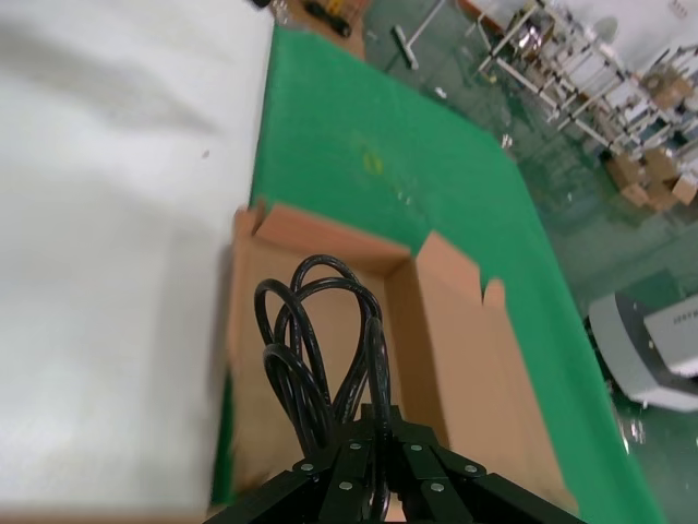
Looking through the camera, the point at [93, 238] is about 36 centimeters away.
The vector from the point at [638, 250] to the point at [93, 238] has a length of 419 centimeters.
Taking depth into account, the point at [170, 241] and the point at [471, 87] are 374 centimeters apart.
Checking the point at [650, 409] against the point at [304, 27], the one with less depth is the point at [304, 27].
